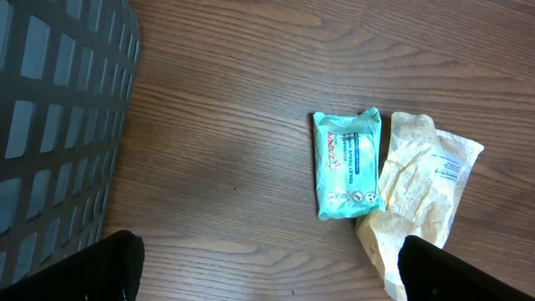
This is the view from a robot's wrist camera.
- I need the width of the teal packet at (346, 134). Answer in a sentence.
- From the image, the width of the teal packet at (346, 134) is estimated at 0.070 m.
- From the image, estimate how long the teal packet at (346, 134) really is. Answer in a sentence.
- The object referred to as the teal packet at (346, 134) is roughly 0.119 m long.
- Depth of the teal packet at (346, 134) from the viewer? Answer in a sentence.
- From the viewpoint of this photo, the teal packet at (346, 134) is 0.306 m away.
